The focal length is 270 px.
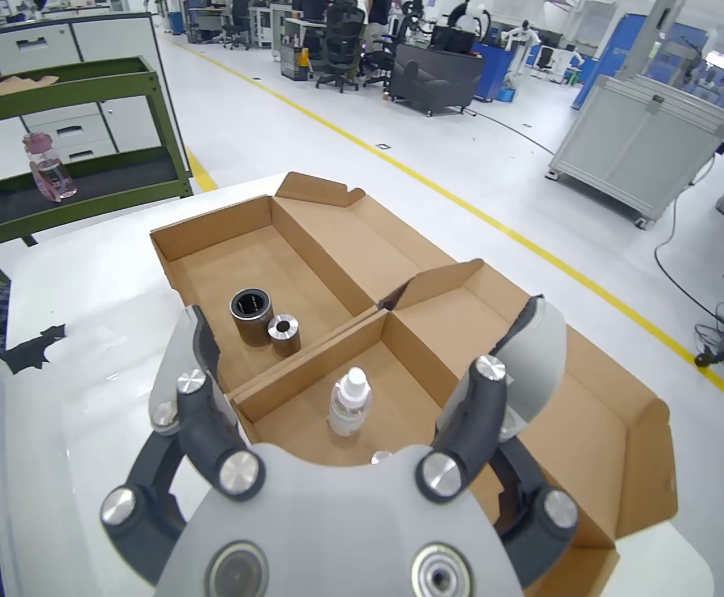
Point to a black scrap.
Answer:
(34, 345)

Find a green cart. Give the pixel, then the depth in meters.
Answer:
(113, 171), 0.975 meters

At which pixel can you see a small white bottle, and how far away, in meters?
[350,401], 0.234 meters

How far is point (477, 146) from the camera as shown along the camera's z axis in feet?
7.814

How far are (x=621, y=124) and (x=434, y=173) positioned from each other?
1.232 metres

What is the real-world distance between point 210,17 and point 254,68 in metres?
1.950

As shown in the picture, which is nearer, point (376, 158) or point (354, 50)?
point (376, 158)

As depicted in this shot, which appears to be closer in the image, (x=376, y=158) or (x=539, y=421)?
(x=539, y=421)

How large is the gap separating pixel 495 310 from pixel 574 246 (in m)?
1.543

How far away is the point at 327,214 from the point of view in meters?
0.543

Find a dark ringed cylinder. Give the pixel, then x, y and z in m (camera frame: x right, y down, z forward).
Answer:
(251, 316), at (-0.122, 0.037, 0.328)

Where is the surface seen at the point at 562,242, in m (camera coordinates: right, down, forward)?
(1.253, -0.259, 1.537)

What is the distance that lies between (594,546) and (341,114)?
124.27 inches

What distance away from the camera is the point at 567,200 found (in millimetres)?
1867

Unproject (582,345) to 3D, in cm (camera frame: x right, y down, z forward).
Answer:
(34.8, 9.1, 38.4)

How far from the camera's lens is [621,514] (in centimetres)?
21.8

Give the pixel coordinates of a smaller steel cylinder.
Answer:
[284, 334]

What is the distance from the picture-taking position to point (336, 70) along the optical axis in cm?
333.5

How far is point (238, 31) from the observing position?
4.412 meters

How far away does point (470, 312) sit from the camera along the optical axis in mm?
414

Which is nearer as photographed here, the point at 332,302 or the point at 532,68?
the point at 332,302

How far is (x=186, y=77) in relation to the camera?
329.9 centimetres
